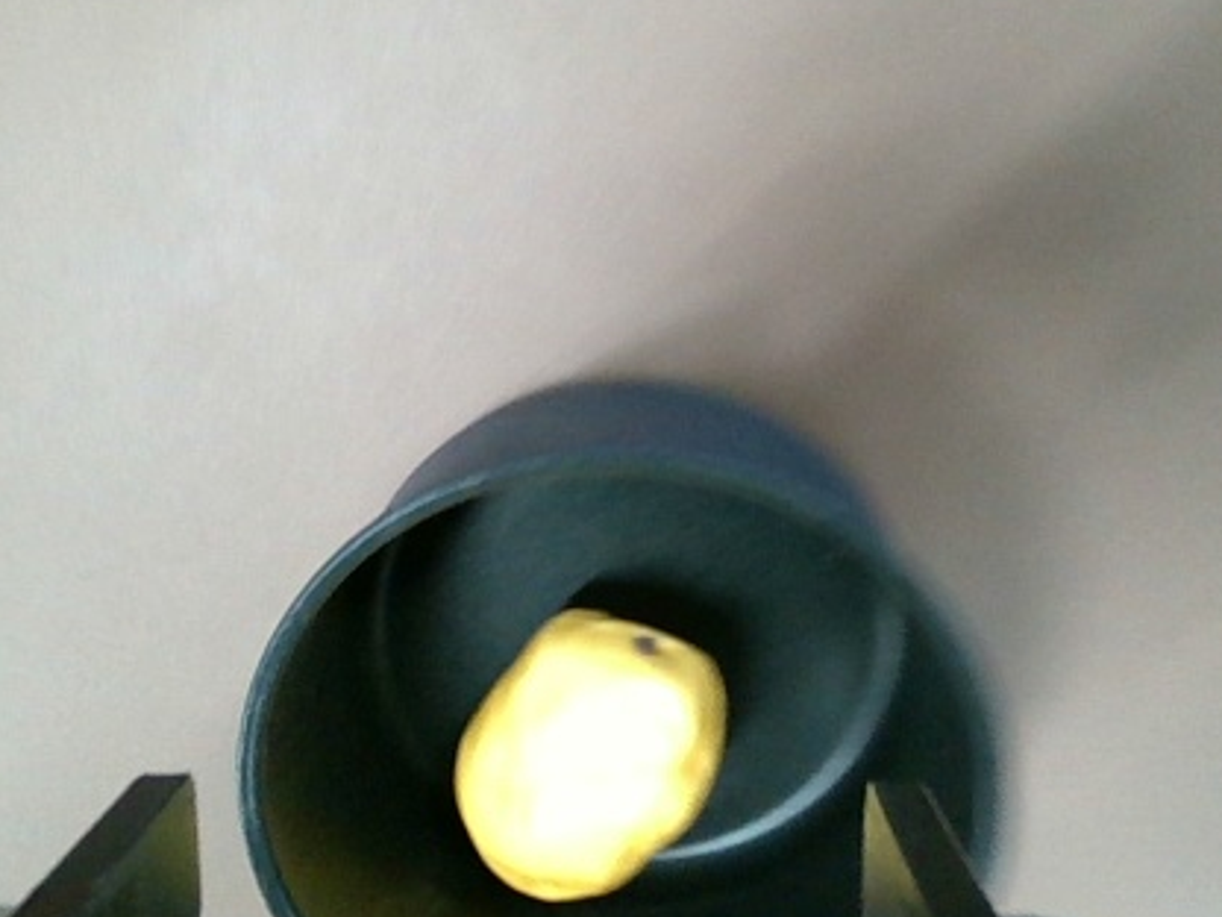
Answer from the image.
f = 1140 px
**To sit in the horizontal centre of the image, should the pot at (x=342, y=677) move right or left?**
right

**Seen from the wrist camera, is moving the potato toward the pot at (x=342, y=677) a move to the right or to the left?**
left

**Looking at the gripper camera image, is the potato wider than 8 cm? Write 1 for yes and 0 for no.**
0

